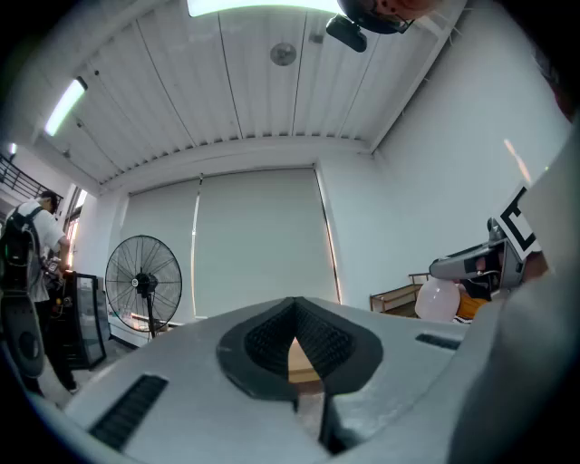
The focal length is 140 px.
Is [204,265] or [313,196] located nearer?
[204,265]

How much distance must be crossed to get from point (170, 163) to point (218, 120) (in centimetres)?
101.2

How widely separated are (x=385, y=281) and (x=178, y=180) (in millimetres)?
3335

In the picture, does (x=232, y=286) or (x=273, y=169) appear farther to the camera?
(x=273, y=169)

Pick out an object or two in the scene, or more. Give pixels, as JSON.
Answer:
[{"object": "container", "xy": [439, 298]}]

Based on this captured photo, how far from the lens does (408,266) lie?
1.469 metres

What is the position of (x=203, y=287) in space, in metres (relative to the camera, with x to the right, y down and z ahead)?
(-1.052, 0.687, 1.415)

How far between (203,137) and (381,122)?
2.634 m

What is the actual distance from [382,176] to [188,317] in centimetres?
338.4

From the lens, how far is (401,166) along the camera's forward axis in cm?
150.1

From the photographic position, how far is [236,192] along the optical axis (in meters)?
1.802

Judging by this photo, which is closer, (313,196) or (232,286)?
(232,286)

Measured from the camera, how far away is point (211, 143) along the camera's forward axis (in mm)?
1693

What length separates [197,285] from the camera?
141.5cm

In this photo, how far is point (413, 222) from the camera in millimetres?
1437

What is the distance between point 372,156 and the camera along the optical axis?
6.478 feet

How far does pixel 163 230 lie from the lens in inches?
61.67

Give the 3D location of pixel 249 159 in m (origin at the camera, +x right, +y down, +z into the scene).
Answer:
(-0.602, -1.045, 1.817)
